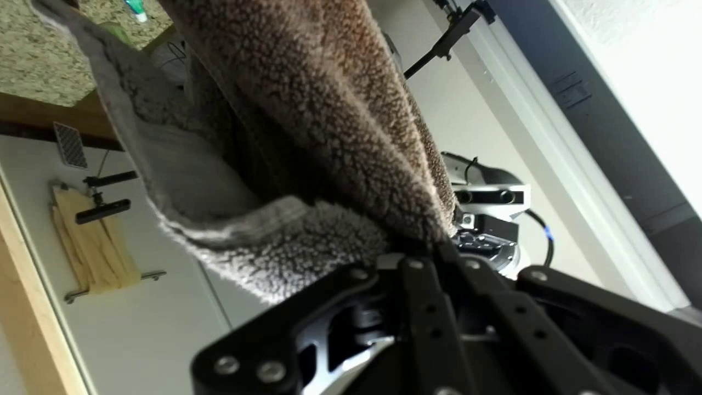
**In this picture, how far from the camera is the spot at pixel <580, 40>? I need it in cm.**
93.3 centimeters

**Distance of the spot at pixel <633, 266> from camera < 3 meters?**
yes

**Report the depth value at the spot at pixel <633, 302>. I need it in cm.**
10.8 centimeters

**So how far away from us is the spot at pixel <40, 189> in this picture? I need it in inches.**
86.6 inches

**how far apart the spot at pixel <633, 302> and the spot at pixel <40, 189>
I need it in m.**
2.745 meters

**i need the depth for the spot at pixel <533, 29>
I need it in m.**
2.165 meters

